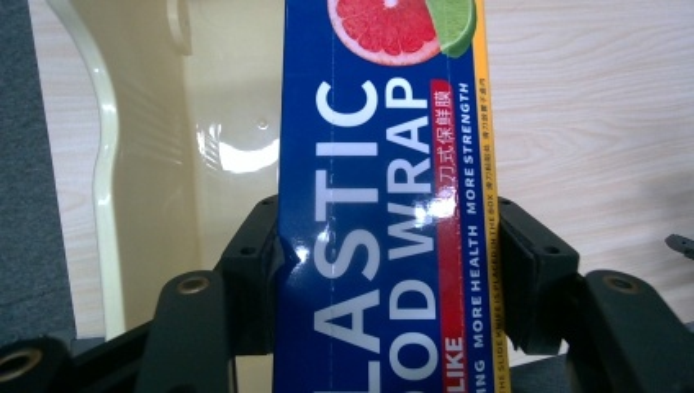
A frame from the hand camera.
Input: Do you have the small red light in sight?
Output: No.
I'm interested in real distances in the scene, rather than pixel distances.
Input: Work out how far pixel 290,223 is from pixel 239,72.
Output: The distance is about 0.306 metres.
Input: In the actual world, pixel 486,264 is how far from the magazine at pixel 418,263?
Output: The camera can't see the magazine from here.
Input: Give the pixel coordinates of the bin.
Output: 221,164
